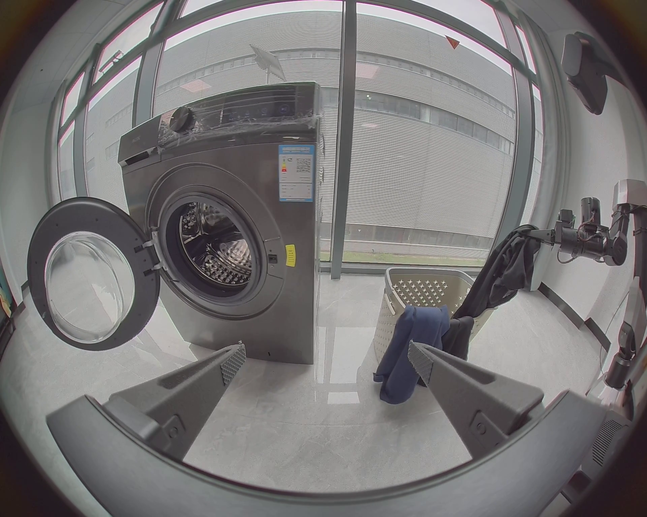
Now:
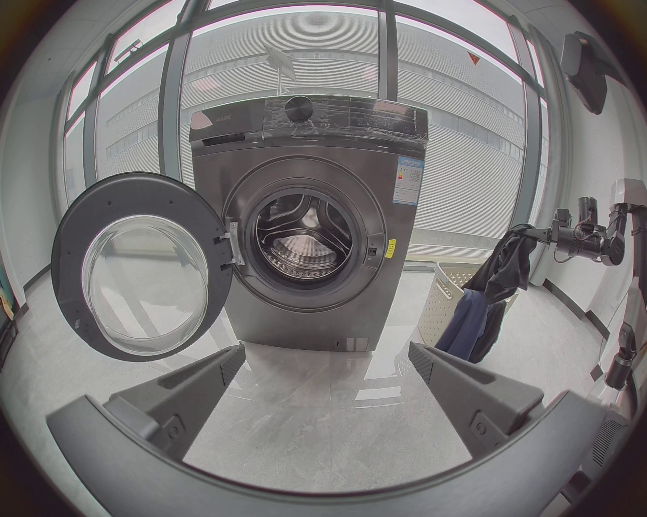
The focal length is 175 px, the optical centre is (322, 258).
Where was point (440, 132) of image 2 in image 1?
[412, 122]
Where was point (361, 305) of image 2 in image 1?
[278, 317]
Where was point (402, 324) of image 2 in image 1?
[357, 336]
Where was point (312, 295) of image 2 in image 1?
[228, 302]
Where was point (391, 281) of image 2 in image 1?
[303, 292]
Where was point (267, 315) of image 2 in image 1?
[198, 319]
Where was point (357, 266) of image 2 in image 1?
[262, 274]
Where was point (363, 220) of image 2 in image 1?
[255, 224]
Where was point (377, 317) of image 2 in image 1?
[301, 330]
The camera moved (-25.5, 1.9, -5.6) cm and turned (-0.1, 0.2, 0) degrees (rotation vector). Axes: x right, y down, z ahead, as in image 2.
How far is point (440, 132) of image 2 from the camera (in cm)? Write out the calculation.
Same point in image 1: (412, 122)
Lens distortion: too large to triangulate
Estimated depth ~ 88.6 cm
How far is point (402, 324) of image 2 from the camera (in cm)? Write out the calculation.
Same point in image 1: (357, 336)
Lens distortion: too large to triangulate
Estimated depth ~ 81.7 cm
